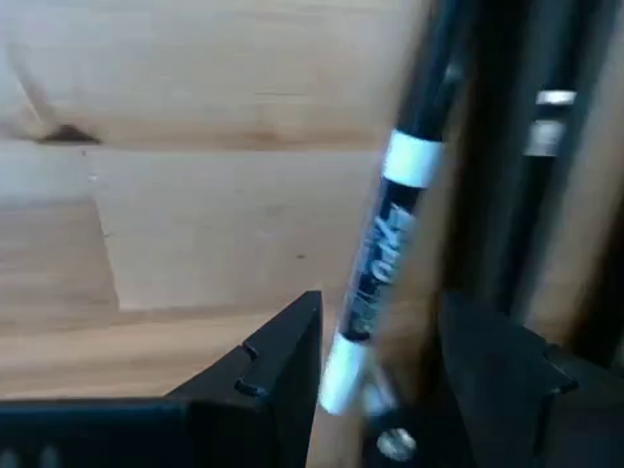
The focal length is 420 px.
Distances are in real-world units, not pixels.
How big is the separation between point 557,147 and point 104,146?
0.346ft

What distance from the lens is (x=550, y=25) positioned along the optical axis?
0.276ft

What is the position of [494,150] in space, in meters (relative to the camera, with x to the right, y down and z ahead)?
(0.044, -0.020, 0.098)

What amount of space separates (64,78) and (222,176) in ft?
0.124

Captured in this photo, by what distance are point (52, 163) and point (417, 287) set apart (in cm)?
10.2

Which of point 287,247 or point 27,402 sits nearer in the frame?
point 27,402

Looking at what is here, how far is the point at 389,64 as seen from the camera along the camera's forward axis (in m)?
0.097

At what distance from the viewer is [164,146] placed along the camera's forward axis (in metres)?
0.101

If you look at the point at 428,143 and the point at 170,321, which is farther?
the point at 170,321

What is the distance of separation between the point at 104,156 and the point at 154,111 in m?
0.016

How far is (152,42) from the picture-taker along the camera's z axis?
90mm

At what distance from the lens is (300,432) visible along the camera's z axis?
79mm

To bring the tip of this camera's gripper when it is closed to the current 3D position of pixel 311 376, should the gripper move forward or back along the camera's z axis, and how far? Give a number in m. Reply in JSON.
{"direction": "back", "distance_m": 0.021}

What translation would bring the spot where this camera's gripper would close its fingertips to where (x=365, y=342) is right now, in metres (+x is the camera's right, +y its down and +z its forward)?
(-0.004, 0.013, 0.014)

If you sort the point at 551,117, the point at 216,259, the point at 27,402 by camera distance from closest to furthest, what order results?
the point at 27,402
the point at 551,117
the point at 216,259

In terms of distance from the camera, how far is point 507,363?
0.067 m

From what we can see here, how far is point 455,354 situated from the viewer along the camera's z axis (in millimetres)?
90

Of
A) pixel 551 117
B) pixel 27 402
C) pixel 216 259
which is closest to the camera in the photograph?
pixel 27 402

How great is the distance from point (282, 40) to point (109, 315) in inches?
3.39

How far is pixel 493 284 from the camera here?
0.113 metres

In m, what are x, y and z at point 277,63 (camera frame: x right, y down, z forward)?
(-0.008, -0.038, 0.095)

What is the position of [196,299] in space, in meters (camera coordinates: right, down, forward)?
(-0.032, 0.019, 0.122)

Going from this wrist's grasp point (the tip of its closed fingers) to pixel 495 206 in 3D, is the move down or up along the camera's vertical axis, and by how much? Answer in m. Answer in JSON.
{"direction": "up", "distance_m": 0.026}

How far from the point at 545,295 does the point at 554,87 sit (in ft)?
0.231

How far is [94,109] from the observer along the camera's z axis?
9.6 centimetres

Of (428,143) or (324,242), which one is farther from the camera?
(324,242)

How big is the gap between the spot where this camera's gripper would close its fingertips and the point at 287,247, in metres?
0.031
